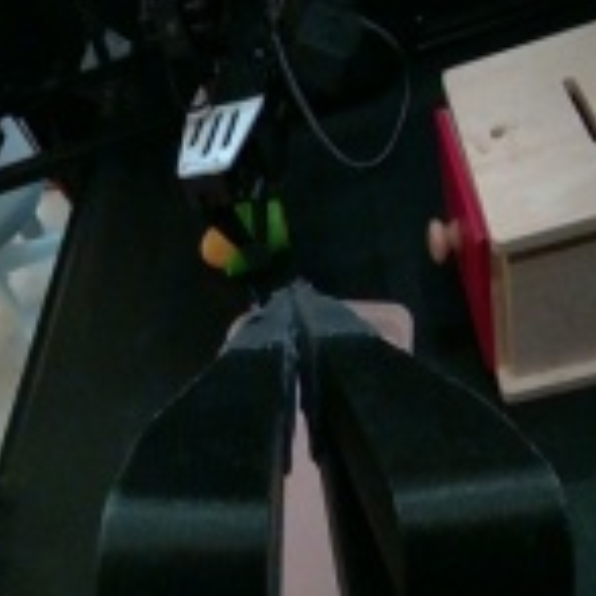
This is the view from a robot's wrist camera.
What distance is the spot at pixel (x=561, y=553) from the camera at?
Around 7.4 centimetres.
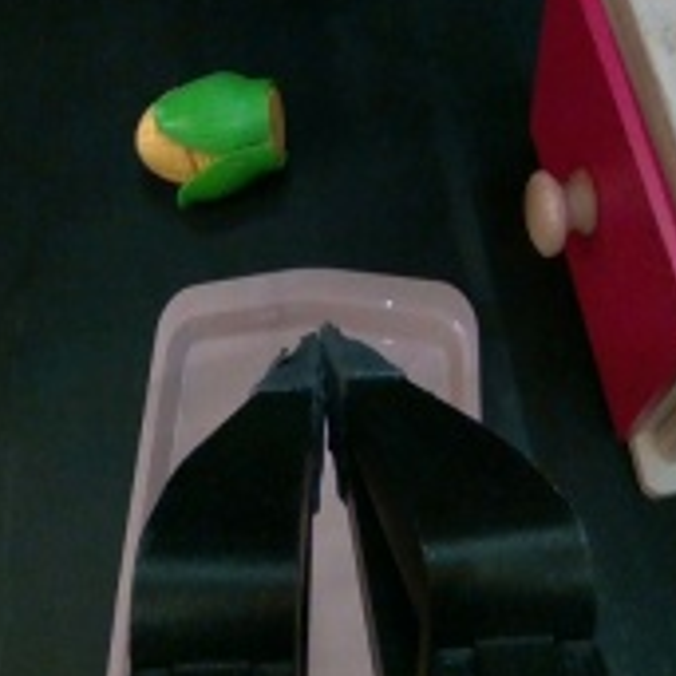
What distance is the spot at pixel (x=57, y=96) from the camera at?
Around 36.4 centimetres.
